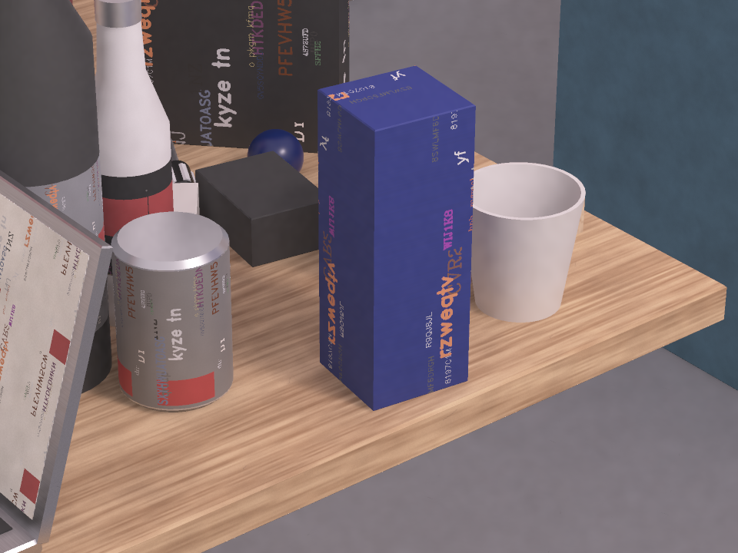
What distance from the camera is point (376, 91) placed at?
4.676 ft

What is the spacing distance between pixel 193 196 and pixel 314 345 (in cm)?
18.0

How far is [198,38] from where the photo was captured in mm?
1764

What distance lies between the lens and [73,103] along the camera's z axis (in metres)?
1.398

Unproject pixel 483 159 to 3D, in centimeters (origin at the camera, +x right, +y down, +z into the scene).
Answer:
(8.9, -9.1, 179.0)

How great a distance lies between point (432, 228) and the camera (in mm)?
1434

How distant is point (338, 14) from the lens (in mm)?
1738

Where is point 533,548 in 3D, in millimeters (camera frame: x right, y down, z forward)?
(196, 326, 2764)

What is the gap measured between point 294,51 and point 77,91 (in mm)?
384

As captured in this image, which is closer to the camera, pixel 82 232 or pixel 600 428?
pixel 82 232

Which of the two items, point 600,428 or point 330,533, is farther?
point 600,428

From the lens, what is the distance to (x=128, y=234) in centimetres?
145.0

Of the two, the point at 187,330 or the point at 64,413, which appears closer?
the point at 64,413

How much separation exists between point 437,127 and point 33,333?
10.80 inches

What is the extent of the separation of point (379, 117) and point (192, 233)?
14.8 cm

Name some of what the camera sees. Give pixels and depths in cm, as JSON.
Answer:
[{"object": "can", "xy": [173, 311], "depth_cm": 143.3}, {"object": "cup", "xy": [523, 247], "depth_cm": 153.5}]

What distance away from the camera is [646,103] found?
3.038 meters

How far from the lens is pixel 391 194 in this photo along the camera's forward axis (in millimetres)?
1405
